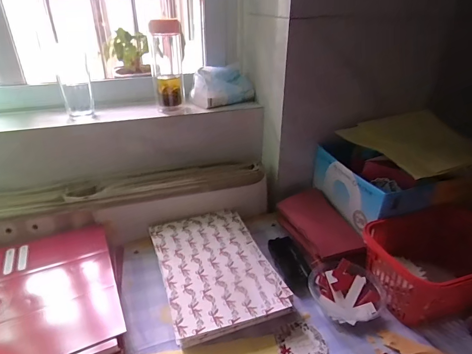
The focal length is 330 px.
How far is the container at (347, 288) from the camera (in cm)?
53.4
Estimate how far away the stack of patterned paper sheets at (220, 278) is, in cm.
58.2
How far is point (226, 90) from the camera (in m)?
0.719
